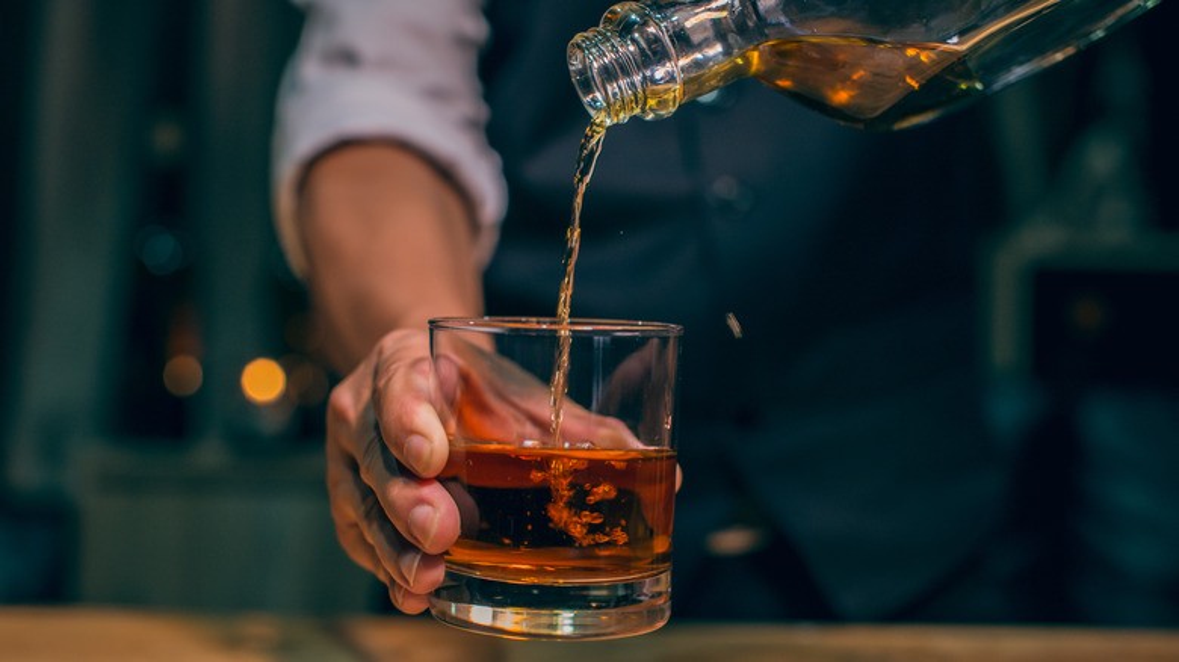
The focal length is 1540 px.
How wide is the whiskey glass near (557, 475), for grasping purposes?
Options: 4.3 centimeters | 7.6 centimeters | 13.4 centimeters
7.6 centimeters
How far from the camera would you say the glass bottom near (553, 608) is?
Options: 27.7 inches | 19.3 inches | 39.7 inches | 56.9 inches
19.3 inches
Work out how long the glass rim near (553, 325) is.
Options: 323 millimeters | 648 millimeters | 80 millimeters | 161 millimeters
80 millimeters
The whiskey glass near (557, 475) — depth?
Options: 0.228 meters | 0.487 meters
0.487 meters
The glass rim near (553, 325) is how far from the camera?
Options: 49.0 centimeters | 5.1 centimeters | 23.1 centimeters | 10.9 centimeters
49.0 centimeters
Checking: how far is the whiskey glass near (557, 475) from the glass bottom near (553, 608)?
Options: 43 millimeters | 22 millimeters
43 millimeters
